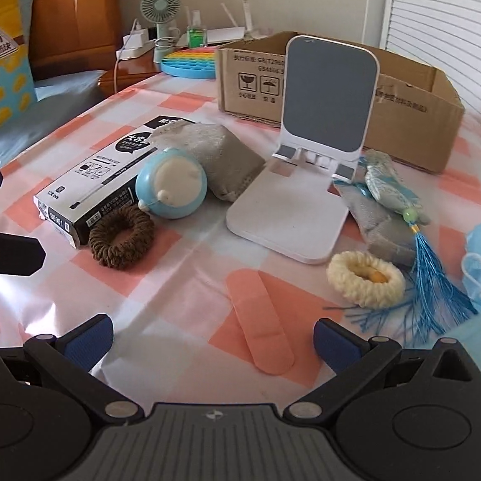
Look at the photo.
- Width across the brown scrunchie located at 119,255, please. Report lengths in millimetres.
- Something like 43 millimetres.
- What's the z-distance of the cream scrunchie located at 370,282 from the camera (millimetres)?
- 151 millimetres.
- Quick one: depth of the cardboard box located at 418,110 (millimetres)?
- About 209 millimetres.
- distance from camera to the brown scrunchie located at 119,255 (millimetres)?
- It's 178 millimetres away.
